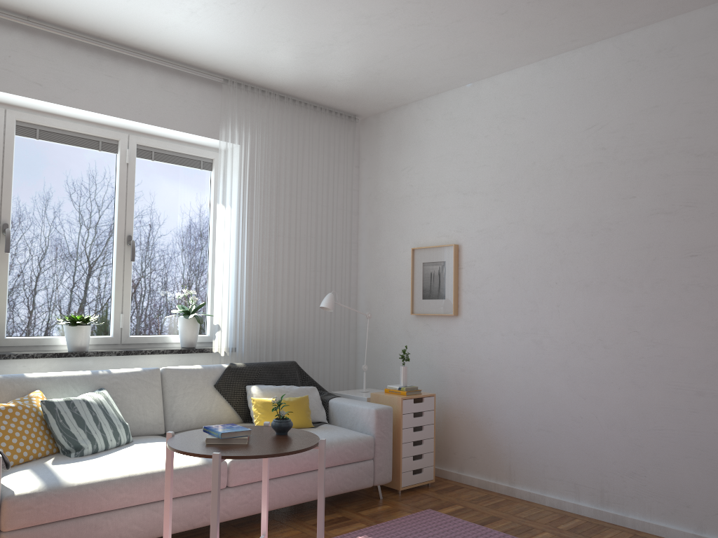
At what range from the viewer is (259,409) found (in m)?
3.88

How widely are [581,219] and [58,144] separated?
3380mm

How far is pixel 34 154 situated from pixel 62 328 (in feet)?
3.68

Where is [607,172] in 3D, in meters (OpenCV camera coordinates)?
(1.51, -0.65, 3.77)

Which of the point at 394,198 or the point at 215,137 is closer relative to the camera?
the point at 215,137

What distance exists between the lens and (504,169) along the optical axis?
433cm

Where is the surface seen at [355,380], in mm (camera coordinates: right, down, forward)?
(-33, 869, 5352)

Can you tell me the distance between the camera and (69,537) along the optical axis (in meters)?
2.69

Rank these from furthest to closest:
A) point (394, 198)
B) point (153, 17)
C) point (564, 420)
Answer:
1. point (394, 198)
2. point (564, 420)
3. point (153, 17)

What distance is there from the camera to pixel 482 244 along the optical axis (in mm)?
4434

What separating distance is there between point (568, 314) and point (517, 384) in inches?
23.5

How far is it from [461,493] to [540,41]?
9.75ft

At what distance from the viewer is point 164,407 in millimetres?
3842

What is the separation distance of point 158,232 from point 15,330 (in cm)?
113

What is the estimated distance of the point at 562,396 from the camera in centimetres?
391

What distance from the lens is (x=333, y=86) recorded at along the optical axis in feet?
15.4

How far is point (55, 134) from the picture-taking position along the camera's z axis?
4.01 metres

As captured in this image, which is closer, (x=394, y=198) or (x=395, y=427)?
(x=395, y=427)

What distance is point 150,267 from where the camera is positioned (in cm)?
442

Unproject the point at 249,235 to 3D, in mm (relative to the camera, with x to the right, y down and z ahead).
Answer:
(-806, -327, 4598)

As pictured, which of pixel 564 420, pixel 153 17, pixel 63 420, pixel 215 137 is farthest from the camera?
pixel 215 137

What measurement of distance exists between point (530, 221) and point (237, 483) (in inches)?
97.3

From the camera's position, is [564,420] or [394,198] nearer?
[564,420]
